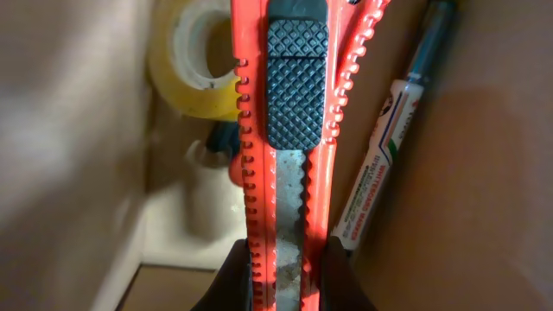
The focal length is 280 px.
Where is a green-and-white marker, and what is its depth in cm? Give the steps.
Location: (406, 90)
Opposite edges: (379, 117), (407, 129)
Size in the image = √((407 − 379)² + (129 − 117)²) = 30 px
Physical size ≈ 1.5 cm
Distance from the camera = focal length × physical size / size in the image = 280 × 1.5 / 30 = 14.0 cm
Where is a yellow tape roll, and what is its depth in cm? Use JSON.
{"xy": [200, 94], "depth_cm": 10.6}
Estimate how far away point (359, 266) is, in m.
0.173
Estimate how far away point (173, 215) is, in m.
0.151
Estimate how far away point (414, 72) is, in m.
0.135
